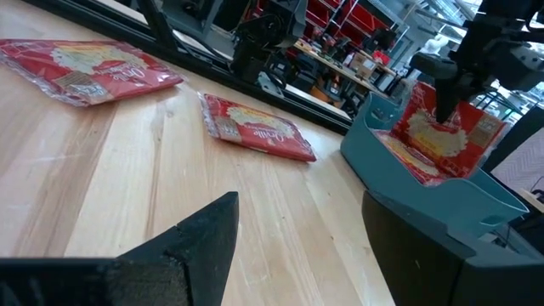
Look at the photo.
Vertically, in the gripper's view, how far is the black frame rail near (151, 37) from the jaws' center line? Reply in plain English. That's 7.5 centimetres up, gripper frame.
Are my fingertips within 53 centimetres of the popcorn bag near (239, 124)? yes
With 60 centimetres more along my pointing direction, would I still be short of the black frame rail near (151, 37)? no
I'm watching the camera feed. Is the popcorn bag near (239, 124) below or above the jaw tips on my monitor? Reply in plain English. The popcorn bag near (239, 124) appears above the jaw tips in the frame.
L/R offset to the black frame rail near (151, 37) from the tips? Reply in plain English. 19.3 centimetres left, more or less.
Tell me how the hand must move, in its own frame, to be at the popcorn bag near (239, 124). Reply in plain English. You'd move 5.5 centimetres left, 3.5 centimetres down and 25.4 centimetres forward.
